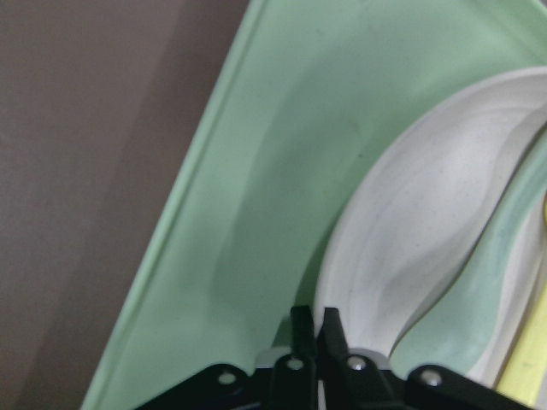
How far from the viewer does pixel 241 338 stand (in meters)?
0.150

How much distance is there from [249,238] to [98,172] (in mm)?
56

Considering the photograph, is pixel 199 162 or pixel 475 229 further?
pixel 475 229

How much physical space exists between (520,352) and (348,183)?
0.412 feet

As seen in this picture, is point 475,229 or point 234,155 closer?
point 234,155

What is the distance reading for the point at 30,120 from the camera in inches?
4.73

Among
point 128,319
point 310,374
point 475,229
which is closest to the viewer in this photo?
point 310,374

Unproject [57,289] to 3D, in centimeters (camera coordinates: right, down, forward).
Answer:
(-7.1, 2.8, 12.8)

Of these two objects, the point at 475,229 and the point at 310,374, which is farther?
the point at 475,229

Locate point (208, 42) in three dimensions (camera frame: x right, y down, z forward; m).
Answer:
(-0.024, -0.056, 0.136)

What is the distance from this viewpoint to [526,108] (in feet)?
0.560

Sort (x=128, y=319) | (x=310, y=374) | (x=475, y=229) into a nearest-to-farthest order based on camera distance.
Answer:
1. (x=310, y=374)
2. (x=128, y=319)
3. (x=475, y=229)

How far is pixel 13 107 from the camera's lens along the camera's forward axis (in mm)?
118

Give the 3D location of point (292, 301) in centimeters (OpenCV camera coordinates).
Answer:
(0.6, 3.8, 15.5)

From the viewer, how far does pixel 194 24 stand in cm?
13.5

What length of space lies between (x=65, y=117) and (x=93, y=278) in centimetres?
5.3

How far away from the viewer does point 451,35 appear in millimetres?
170

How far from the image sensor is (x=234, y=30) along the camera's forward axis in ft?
0.453

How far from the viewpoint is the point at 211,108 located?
0.449ft

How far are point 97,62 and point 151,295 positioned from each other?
78mm

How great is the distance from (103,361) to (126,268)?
1.29 inches

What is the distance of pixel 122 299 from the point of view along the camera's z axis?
0.435 ft

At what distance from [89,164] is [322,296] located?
0.092 meters
